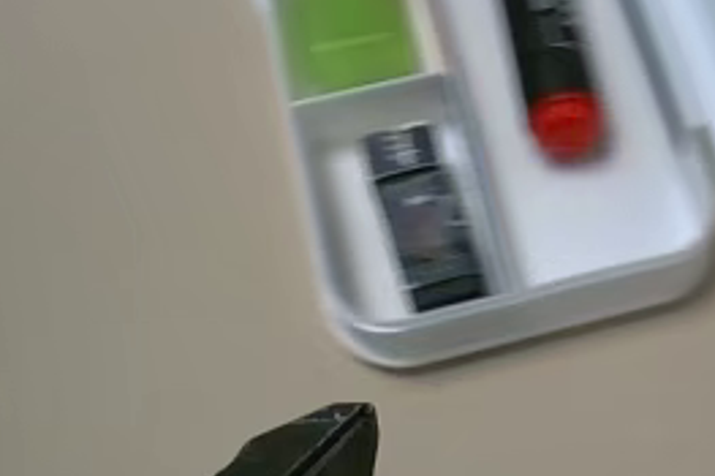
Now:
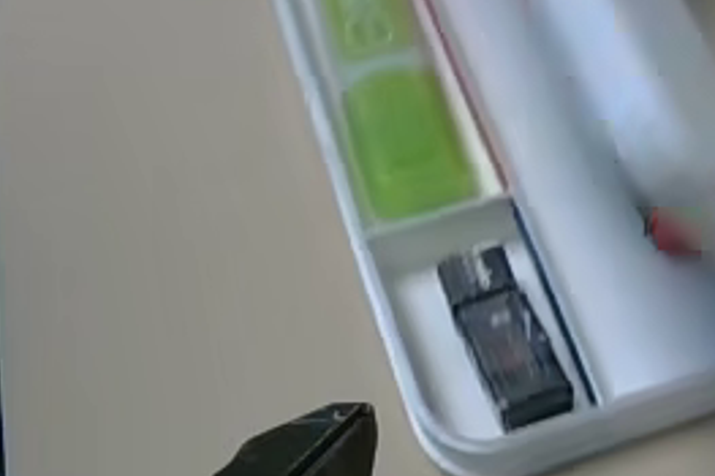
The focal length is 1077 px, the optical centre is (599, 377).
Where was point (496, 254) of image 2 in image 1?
[427, 132]
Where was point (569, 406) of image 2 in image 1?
[487, 291]
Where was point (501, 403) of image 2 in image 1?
[413, 284]
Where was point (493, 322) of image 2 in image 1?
[415, 201]
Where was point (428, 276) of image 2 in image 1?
[352, 150]
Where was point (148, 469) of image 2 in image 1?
[60, 329]
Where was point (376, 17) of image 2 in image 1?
out of view
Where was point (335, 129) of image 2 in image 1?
out of view
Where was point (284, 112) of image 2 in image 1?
out of view
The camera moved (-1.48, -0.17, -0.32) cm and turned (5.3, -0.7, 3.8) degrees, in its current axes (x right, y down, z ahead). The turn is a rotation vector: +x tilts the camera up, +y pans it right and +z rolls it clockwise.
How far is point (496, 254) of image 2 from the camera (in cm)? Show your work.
In image 1: (427, 132)
Lens distortion: small
Corrected for the turn = (427, 132) rotated by (-5.3, 0.7, -3.8) degrees = (431, 246)
Parallax in x = 431 - 496 = -65 px
Pixels from centre = 431 - 599 = -168 px
Depth = (focal length · move right - pixels from centre · move ahead) / parallax = (1077 · (-1.48) - (-168) · (-0.32)) / (-65) = (-1593.96 - 53.76) / (-65) = -1647.72 / (-65) = 25.3 cm
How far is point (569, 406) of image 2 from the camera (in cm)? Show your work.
In image 1: (487, 291)
Lens distortion: small
Corrected for the turn = (487, 291) rotated by (-5.3, 0.7, -3.8) degrees = (498, 398)
Parallax in x = 498 - 569 = -71 px
Pixels from centre = 498 - 599 = -101 px
Depth = (focal length · move right - pixels from centre · move ahead) / parallax = (1077 · (-1.48) - (-101) · (-0.32)) / (-71) = (-1593.96 - 32.32) / (-71) = -1626.28 / (-71) = 22.9 cm
